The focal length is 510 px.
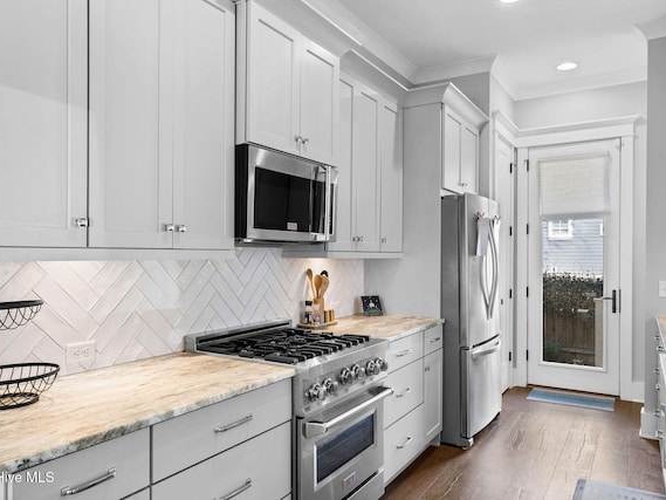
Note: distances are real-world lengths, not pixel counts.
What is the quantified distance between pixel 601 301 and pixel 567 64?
2.24 m

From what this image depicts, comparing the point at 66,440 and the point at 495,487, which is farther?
the point at 495,487

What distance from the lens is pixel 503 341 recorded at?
197 inches

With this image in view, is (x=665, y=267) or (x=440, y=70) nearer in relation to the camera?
(x=665, y=267)

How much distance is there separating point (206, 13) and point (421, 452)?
9.84 ft

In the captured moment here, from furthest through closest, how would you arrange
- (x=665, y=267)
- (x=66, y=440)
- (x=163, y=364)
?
(x=665, y=267) → (x=163, y=364) → (x=66, y=440)

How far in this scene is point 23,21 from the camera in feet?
4.72

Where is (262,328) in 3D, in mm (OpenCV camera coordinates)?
(-399, 445, 2877)

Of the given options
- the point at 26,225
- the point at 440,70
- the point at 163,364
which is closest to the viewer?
the point at 26,225

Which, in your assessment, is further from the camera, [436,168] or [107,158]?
[436,168]

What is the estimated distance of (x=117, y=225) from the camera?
5.63 feet

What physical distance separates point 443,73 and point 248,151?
287cm

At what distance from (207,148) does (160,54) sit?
0.39 m

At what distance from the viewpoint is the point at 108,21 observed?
5.51ft

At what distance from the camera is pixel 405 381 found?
3.12 meters

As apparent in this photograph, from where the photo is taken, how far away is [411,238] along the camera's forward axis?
3.84 m

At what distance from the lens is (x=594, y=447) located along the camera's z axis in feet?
12.0

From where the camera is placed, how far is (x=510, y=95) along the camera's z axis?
5142 mm

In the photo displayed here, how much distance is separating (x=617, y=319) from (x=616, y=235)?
2.59ft

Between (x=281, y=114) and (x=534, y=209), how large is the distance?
367 cm

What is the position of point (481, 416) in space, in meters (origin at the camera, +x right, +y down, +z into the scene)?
(1.11, 1.24, 3.83)

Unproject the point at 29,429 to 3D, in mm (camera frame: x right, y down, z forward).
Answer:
(-789, 466, 1306)

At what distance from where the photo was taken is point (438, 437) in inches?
146
